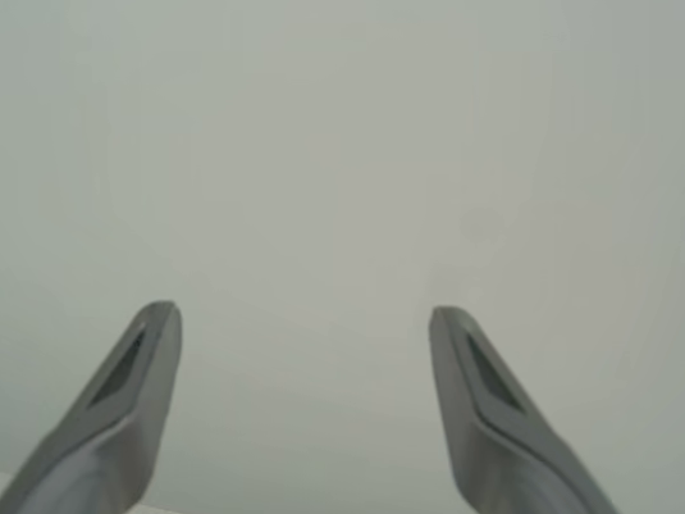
Tell me if the point at column 150, row 0 is nearer to the camera than 1 m. yes
depth of the point at column 538, row 74 0.491 m
So how far away from us is the point at column 187, row 472 in this picture? 0.614 m
Range to the point at column 251, row 141? 0.522 m
the camera and the point at column 313, row 265 less than 0.39 m apart? no
